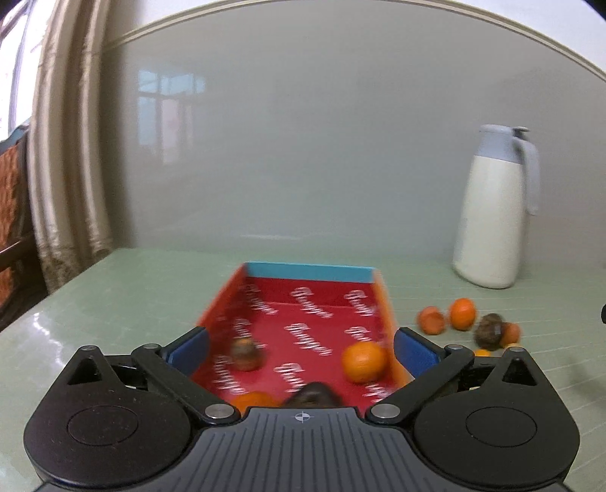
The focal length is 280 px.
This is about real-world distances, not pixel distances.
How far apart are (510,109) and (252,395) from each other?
2.072 feet

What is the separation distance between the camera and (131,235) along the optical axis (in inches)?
24.12

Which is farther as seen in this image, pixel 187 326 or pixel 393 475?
pixel 187 326

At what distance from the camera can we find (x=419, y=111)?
1.411ft

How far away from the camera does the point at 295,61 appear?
428 millimetres

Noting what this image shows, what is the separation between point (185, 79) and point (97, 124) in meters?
0.235

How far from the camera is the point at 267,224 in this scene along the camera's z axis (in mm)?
553

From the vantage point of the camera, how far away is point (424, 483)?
1.44 inches

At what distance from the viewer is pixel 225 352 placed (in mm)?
273

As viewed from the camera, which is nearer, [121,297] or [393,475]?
[393,475]

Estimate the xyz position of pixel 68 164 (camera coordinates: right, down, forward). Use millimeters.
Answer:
(-544, -228, 460)

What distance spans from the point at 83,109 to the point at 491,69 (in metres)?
0.867

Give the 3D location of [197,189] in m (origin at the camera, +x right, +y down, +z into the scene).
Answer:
(-0.218, -0.150, 0.547)

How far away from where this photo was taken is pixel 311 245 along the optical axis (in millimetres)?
554

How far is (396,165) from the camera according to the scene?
0.475 m

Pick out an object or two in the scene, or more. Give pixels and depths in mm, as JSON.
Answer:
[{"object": "brown fruit", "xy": [245, 355], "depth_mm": 246}, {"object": "red cardboard box", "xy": [311, 303], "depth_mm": 362}]

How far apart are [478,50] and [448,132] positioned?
207 mm

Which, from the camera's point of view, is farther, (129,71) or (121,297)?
(129,71)
